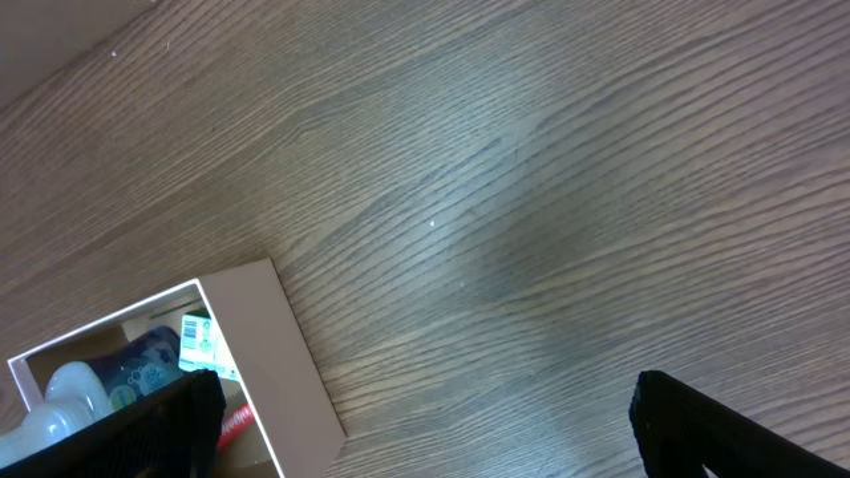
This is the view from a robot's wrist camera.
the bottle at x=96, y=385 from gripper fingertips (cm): 35.4
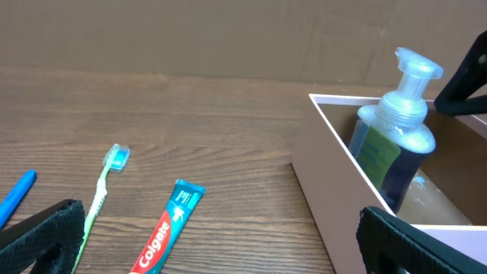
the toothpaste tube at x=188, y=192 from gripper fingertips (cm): 22.8
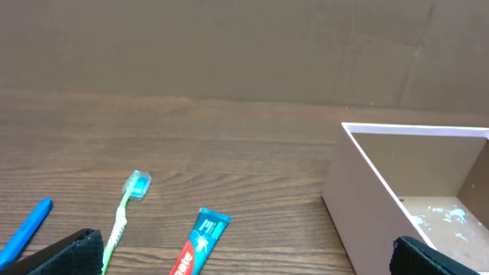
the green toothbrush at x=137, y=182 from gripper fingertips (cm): 29.3
